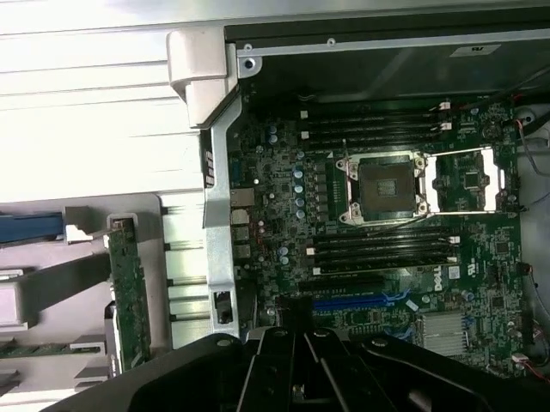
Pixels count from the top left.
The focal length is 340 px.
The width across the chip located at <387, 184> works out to 6cm.
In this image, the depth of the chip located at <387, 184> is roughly 35cm.
